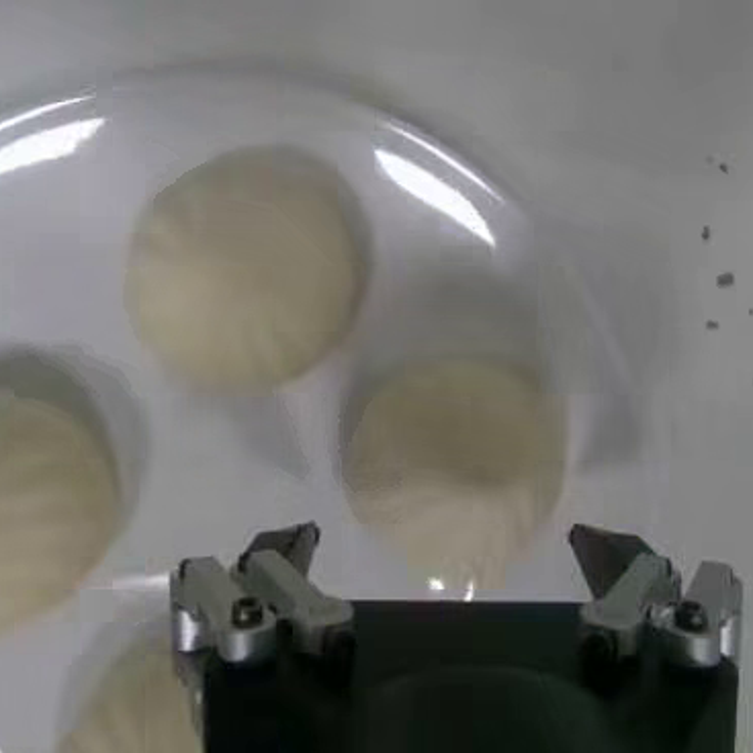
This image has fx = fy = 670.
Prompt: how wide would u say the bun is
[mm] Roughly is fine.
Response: 86 millimeters.

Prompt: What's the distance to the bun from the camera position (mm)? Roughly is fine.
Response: 264 millimeters.

